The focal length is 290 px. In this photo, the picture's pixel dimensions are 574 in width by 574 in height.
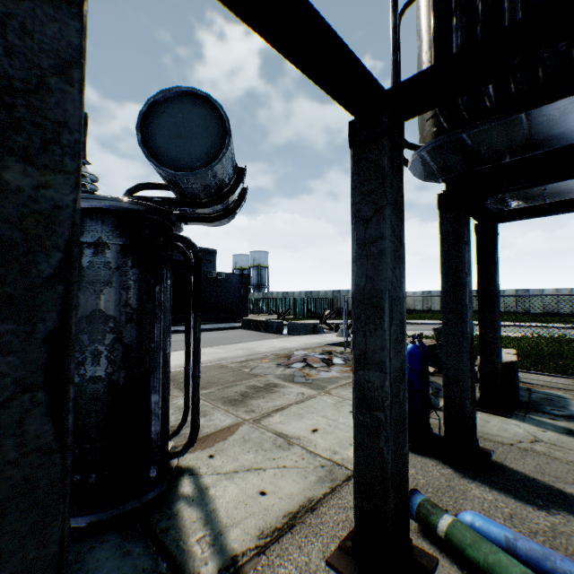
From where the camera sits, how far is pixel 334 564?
7.01ft

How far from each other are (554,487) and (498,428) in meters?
1.50

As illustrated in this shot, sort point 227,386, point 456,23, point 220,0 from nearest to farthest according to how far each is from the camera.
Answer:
point 220,0, point 456,23, point 227,386

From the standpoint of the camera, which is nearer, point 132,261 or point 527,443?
point 132,261

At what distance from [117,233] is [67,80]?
2.25m

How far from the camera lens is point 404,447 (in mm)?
2176

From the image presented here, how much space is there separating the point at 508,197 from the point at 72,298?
20.6 feet

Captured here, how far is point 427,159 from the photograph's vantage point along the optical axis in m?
3.60

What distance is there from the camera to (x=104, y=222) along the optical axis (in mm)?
2711

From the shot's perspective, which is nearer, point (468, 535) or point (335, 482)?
point (468, 535)

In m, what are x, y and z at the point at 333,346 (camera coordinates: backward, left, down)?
(-12.51, -2.01, 2.60)

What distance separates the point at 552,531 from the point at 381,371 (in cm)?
226

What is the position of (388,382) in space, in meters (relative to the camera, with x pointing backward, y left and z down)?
(-2.05, -0.73, 0.68)

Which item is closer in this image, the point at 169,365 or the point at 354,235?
the point at 354,235

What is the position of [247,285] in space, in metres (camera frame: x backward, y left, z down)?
(-31.45, 4.37, -0.15)

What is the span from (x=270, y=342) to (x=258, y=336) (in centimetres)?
375

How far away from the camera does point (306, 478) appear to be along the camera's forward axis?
3.24 metres

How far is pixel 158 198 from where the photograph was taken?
300cm

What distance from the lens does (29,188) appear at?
2.29ft

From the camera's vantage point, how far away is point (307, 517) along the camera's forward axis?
265 centimetres

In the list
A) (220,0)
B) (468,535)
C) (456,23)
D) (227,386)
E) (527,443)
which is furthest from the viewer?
(227,386)

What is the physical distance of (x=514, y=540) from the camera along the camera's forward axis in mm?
2156

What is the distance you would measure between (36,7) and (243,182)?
2.47 meters
